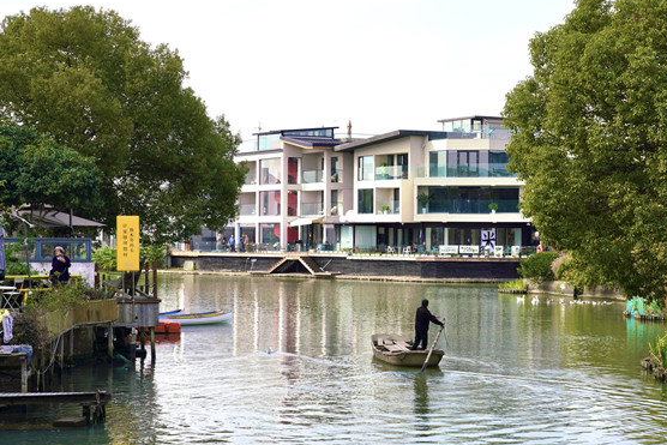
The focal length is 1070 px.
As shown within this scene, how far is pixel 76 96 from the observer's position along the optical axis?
143 ft

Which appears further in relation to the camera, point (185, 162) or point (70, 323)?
point (185, 162)

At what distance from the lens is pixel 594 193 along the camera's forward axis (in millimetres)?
27925

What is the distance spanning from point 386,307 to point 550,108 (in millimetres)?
30323

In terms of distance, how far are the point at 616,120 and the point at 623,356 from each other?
1179cm

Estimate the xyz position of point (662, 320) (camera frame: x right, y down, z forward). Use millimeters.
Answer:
(14510, 4334, 47112)

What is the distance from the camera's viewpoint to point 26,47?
4587 cm

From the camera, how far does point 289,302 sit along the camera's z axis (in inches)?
2394

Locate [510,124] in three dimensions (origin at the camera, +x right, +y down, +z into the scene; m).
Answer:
(6.00, -3.34, 36.24)

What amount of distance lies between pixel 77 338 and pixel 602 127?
729 inches

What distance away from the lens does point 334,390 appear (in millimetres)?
28288

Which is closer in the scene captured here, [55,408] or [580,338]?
[55,408]

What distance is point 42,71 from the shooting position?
45038 millimetres

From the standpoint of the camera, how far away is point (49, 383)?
2919 centimetres

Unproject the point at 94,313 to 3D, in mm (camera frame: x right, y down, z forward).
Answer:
(-7140, 2719, 32070)

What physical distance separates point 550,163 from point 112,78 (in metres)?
25.4

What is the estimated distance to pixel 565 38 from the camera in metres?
29.2

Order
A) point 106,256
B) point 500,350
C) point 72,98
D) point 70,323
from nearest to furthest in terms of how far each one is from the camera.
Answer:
point 70,323 < point 500,350 < point 72,98 < point 106,256

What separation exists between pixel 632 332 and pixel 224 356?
17.2 m

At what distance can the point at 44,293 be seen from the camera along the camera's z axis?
29.8 meters

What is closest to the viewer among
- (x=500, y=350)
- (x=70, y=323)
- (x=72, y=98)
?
(x=70, y=323)

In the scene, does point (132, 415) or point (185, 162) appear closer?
point (132, 415)

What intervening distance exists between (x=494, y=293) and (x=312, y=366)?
127 feet
